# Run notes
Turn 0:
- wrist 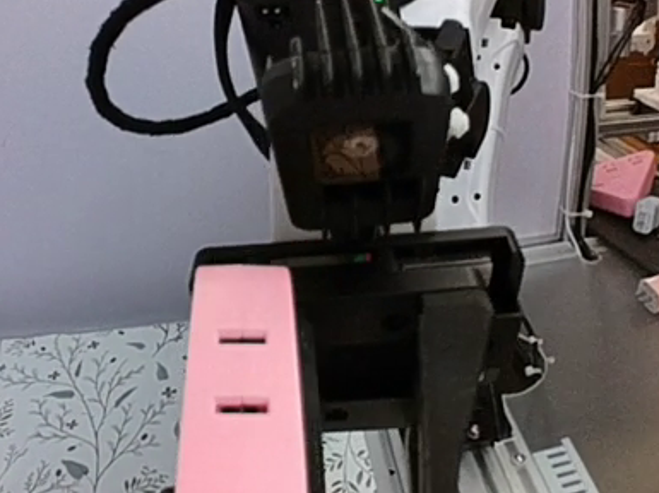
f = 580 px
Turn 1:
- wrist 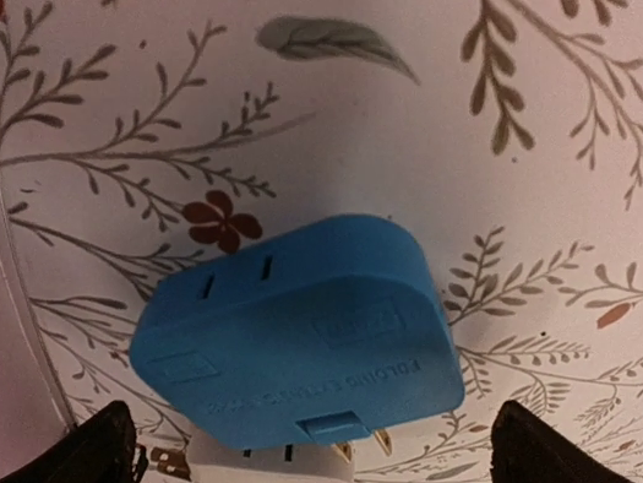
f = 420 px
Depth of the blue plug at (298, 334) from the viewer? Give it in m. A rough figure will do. 0.07 m
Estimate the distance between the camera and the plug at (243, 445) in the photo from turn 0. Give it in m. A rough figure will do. 0.07 m
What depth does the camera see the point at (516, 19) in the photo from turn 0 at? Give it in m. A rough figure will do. 0.45 m
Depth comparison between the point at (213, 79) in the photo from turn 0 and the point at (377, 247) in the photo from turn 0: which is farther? The point at (213, 79) in the photo from turn 0
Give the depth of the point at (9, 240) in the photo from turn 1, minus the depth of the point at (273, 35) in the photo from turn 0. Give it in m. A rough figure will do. -0.11 m
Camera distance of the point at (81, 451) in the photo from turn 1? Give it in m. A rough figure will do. 0.07 m
